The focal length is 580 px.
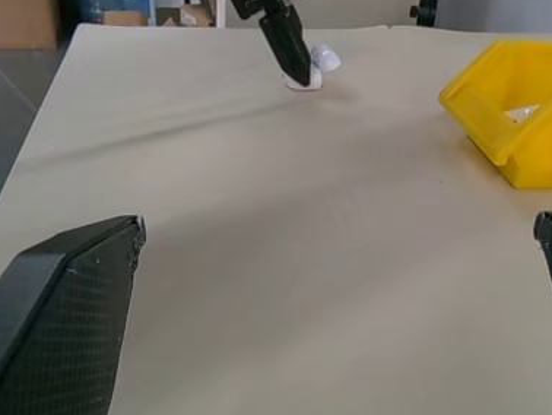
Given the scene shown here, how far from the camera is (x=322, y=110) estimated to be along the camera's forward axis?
0.497m

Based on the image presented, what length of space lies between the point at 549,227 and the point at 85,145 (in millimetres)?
372

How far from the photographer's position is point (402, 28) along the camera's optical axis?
78.3 cm

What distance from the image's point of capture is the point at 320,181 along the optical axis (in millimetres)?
385

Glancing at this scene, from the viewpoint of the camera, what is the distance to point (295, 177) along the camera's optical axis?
0.387 meters

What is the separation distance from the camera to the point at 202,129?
1.480ft

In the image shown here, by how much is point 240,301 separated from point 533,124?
8.68 inches

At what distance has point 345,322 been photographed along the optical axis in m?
0.264

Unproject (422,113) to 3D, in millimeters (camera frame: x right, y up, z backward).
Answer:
(132, 85, -509)

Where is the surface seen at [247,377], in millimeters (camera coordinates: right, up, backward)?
(-11, -69, -234)

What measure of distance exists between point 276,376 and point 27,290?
0.177m

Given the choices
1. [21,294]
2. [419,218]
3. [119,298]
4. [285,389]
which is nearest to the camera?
[21,294]

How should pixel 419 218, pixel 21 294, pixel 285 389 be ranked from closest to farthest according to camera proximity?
pixel 21 294 < pixel 285 389 < pixel 419 218

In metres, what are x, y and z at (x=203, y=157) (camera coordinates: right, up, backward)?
(-0.050, 0.036, -0.410)

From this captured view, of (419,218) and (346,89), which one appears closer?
(419,218)

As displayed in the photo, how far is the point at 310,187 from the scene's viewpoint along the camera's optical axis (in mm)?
375

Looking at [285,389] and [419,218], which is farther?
[419,218]

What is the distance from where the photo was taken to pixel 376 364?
24.1 centimetres

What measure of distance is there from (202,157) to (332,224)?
12.0cm

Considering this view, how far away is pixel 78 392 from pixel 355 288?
220mm

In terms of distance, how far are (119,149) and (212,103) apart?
0.116 meters

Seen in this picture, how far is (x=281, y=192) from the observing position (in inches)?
14.55

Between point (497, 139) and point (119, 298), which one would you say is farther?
point (497, 139)
